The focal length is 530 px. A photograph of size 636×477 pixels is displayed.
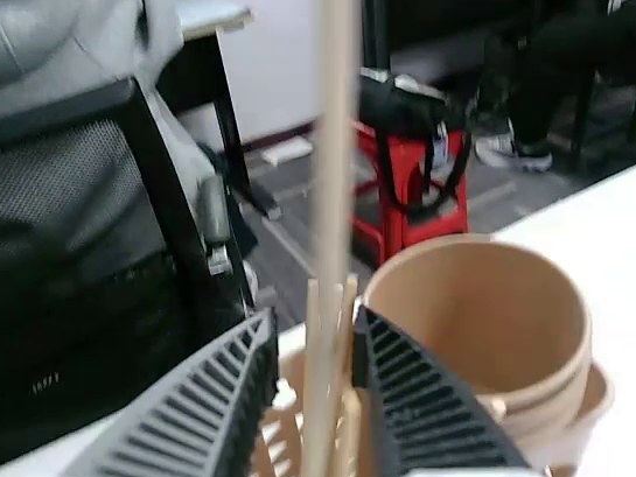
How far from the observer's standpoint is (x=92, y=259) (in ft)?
2.12

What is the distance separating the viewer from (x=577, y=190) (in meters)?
1.86

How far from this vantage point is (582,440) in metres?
0.20

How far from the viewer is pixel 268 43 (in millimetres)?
2104

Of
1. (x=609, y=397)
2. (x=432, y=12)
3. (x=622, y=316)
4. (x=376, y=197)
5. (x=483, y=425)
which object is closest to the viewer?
(x=483, y=425)

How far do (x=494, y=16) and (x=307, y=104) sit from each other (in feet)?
2.96

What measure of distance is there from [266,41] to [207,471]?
218.7cm

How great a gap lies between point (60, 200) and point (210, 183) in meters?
0.39

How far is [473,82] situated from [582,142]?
0.71 metres

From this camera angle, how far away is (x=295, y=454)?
0.25 metres

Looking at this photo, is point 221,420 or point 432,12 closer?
point 221,420

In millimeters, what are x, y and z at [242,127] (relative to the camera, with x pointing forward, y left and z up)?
(2254, 327, 478)

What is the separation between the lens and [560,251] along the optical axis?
0.48 m

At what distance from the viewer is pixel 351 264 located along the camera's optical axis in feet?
5.33

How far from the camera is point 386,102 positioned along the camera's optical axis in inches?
53.50

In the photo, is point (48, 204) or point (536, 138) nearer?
point (48, 204)

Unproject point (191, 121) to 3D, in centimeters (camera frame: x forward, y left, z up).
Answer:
(199.9, 48.3, 44.7)

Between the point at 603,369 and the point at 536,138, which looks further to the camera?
the point at 536,138

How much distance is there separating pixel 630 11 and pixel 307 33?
1166 mm

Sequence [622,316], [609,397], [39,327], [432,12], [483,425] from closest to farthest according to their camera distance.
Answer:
[483,425]
[609,397]
[622,316]
[39,327]
[432,12]

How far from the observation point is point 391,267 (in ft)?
0.69

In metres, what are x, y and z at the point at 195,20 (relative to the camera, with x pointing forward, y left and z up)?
(1.469, 0.346, 0.615)

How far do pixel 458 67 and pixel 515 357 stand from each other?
2.47 m
